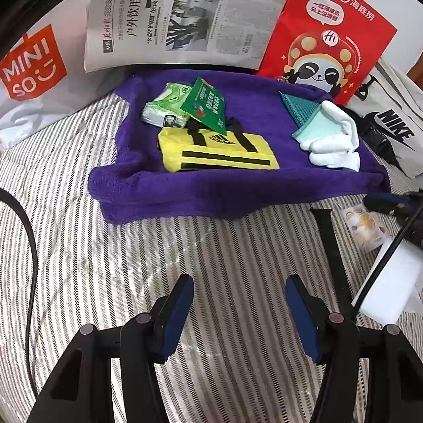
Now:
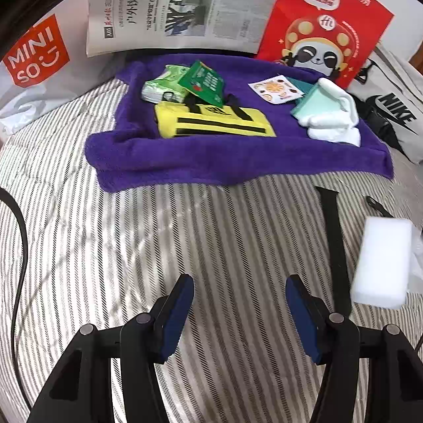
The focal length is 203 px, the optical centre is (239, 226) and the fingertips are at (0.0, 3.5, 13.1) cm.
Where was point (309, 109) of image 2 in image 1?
[311, 133]
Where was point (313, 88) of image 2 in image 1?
[315, 111]
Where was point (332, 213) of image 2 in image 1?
[328, 234]
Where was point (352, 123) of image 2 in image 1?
[353, 147]
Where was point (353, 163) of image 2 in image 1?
[352, 188]
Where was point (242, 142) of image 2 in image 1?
[247, 177]
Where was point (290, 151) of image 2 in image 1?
[293, 182]
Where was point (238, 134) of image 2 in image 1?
[243, 167]
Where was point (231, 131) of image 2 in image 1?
[236, 165]
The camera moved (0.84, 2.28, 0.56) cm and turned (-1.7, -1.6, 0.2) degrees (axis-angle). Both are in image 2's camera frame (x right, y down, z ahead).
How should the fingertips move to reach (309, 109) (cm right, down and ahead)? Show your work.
Match in image 1: (311, 133)
Lens distortion: too large to triangulate
Estimated depth ~ 22.1 cm
Right of the camera ~ 9.1 cm
Down from the camera ~ -15.1 cm
Offset = (right, down, depth) - fingertips = (9.1, -15.1, 22.1) - (0.0, 3.5, 13.1) = (9.1, -18.6, 9.0) cm
Would closing now pinch that exact spot? no
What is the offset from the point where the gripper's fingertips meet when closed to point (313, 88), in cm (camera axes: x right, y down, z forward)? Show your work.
Match in image 1: (315, 111)
Lens distortion: too large to triangulate
Estimated depth ~ 21.2 cm
Right of the camera ~ 9.8 cm
Down from the camera ~ -18.4 cm
Offset = (right, down, depth) - fingertips = (9.8, -18.4, 21.2) - (0.0, 3.5, 13.1) = (9.8, -21.9, 8.1) cm
Would closing now pinch that exact spot? no
